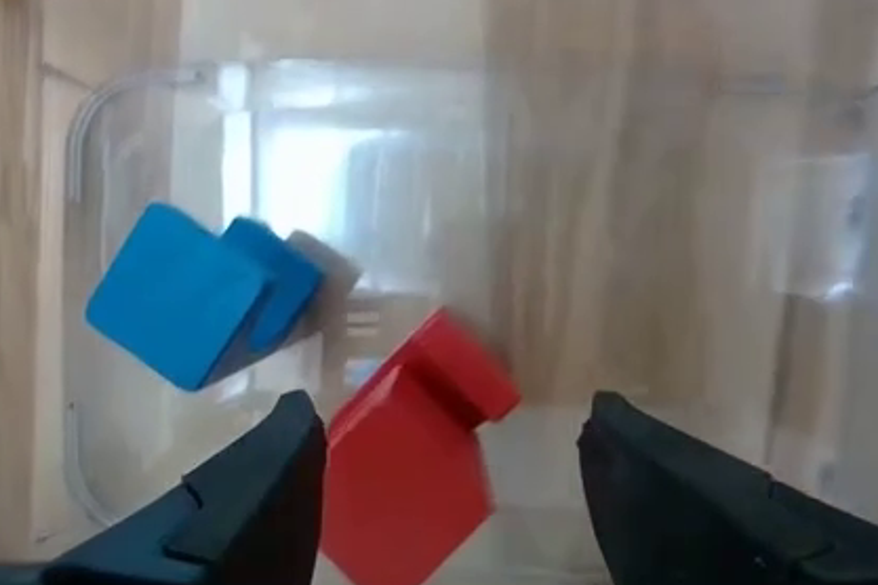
Q1. Suppose the blue block at pixel (203, 304) and the red block at pixel (413, 461) switched positions. On which side of the blue block at pixel (203, 304) would the red block at pixel (413, 461) then be, left or right?
A) right
B) left
A1. B) left

Q2. Which is horizontally closer to the image's right edge, the blue block at pixel (203, 304) or the red block at pixel (413, 461)?
A) the blue block
B) the red block
A2. B) the red block

